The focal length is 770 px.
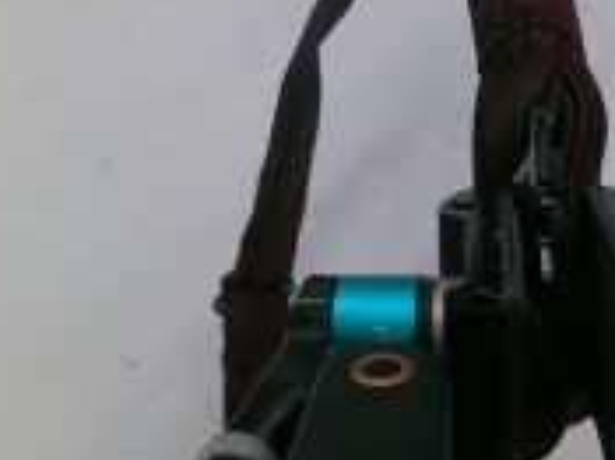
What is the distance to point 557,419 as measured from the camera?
0.091 metres

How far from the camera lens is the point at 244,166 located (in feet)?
0.820

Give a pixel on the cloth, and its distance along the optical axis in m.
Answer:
(525, 5), 0.090 m

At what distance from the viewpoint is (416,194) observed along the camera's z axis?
23.4 centimetres

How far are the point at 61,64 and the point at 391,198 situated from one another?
5.15 inches

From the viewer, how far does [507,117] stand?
92mm

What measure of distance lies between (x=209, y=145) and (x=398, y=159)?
62 millimetres

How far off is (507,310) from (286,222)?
16.1 centimetres

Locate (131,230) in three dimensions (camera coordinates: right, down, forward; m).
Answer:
(-0.051, 0.000, 0.244)

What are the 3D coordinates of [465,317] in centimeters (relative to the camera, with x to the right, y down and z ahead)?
(1.6, 0.9, 7.6)

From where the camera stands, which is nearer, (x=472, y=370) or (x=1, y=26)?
(x=472, y=370)

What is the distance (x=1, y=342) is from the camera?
231mm

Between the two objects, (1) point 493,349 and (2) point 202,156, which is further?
(2) point 202,156

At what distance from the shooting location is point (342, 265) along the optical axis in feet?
0.738

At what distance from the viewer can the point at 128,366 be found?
22.0 cm

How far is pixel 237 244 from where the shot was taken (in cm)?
23.5

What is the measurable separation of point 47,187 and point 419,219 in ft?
0.383

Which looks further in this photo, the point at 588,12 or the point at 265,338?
the point at 588,12

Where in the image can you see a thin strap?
(286, 145)
